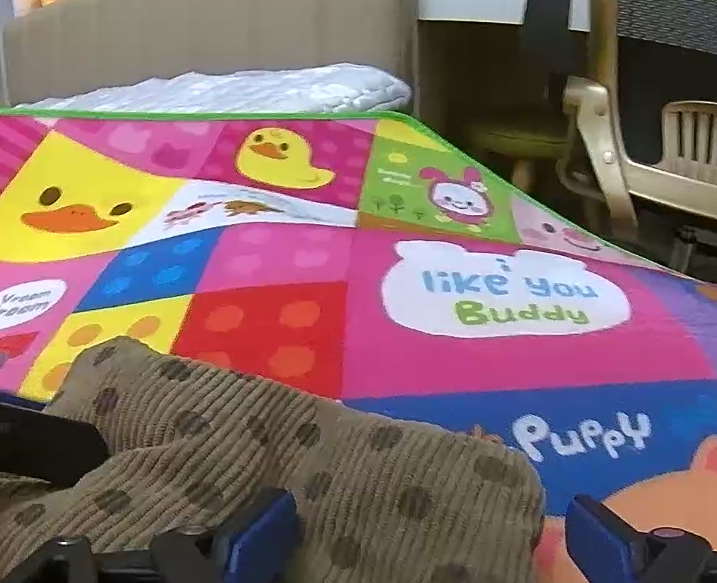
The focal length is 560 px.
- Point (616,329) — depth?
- about 0.276m
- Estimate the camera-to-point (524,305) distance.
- about 0.296m
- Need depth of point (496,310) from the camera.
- about 0.293m
